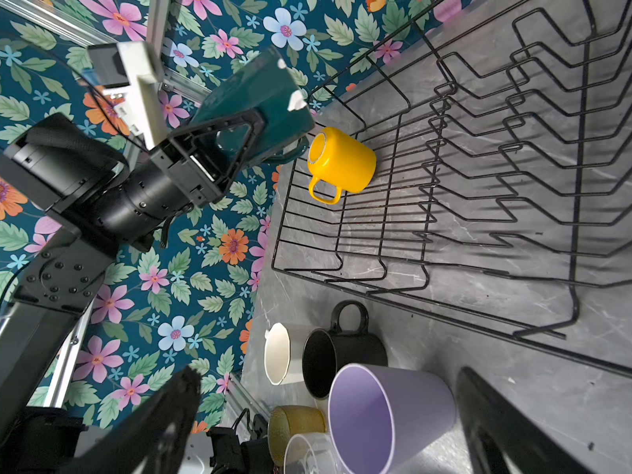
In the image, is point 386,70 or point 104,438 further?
point 386,70

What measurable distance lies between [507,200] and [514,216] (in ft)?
0.069

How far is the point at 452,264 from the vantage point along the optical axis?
330mm

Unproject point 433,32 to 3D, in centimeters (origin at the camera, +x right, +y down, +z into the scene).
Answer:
(21.3, -34.6, 46.4)

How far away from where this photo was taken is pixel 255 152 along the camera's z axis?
0.874 ft

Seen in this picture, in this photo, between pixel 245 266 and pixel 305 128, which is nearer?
pixel 305 128

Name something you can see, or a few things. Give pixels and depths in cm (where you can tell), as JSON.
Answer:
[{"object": "black wire dish rack", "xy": [541, 172]}, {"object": "yellow mug", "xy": [340, 164], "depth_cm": 42.2}]

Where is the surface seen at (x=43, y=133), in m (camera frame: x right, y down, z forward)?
(-0.238, -0.085, 0.237)

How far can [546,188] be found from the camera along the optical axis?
0.887 ft

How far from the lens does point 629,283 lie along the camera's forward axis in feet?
0.695

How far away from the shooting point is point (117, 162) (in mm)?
278

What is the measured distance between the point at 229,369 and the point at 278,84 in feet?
2.668

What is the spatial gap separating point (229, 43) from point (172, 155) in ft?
1.628

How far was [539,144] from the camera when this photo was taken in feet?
0.924

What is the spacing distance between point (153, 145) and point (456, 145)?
1.157 feet

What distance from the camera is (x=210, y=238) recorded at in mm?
812

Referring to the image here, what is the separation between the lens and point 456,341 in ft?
1.035

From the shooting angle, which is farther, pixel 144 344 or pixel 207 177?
pixel 144 344
